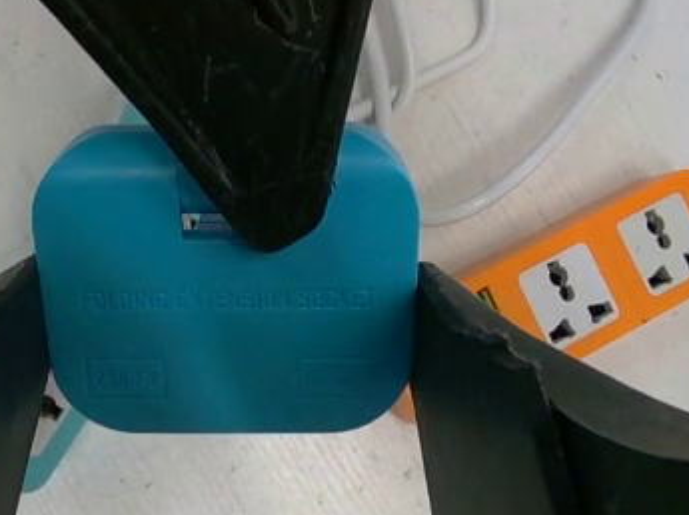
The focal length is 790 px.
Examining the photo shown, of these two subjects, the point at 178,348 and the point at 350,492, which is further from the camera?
the point at 350,492

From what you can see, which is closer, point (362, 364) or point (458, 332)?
point (458, 332)

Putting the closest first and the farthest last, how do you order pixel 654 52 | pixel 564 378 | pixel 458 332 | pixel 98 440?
pixel 564 378
pixel 458 332
pixel 98 440
pixel 654 52

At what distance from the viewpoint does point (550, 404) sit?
0.088 meters

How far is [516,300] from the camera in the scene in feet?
1.052

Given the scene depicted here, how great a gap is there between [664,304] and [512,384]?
265mm

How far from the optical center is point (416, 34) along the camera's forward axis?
35.1 centimetres

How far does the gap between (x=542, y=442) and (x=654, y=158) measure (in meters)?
0.321

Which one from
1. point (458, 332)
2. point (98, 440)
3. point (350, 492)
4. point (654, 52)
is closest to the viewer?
point (458, 332)

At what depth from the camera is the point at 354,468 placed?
13.03 inches

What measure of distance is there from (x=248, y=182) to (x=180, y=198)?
0.046 ft

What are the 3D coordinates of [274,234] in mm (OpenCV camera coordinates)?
(-11, -4, 122)

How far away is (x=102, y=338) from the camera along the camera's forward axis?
133 millimetres

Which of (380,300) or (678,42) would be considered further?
(678,42)

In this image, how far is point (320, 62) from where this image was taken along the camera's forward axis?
109 mm

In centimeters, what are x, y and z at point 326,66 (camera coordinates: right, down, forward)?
(-0.3, -2.7, 11.0)

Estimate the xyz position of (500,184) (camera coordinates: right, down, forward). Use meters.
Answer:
(0.068, -0.033, 0.354)

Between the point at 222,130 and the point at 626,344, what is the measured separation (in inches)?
11.60

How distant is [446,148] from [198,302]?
0.237m

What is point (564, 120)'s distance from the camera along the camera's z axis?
363 mm

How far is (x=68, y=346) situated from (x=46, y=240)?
20 millimetres

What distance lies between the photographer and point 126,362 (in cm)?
13.6

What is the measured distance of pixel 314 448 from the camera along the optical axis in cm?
32.7
